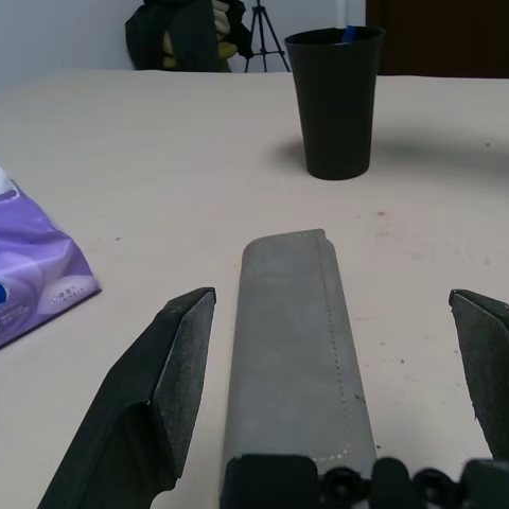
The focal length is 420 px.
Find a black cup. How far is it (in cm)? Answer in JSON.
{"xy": [333, 71], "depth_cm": 31.3}
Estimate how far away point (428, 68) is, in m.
1.854
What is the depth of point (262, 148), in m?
0.457
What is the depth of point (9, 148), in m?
0.548
